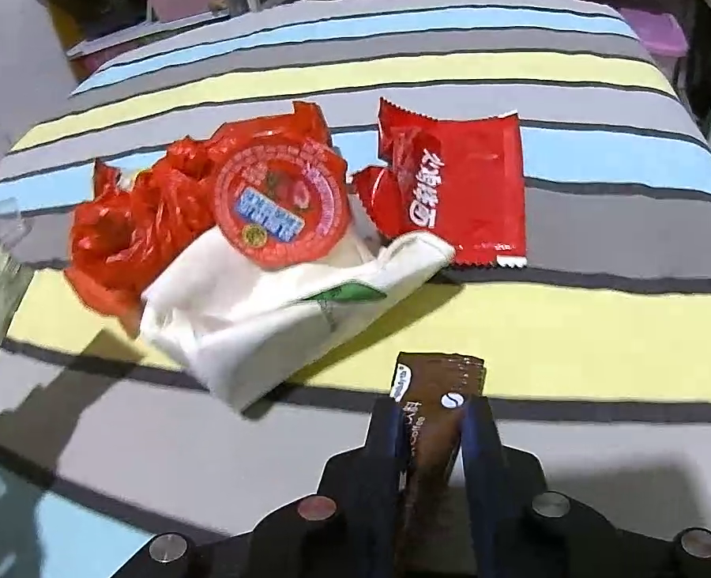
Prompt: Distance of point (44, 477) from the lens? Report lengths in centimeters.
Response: About 14.6 centimetres.

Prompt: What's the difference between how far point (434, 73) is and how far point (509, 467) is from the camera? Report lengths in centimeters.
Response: About 19.2 centimetres.

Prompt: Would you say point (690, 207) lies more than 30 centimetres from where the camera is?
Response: No.

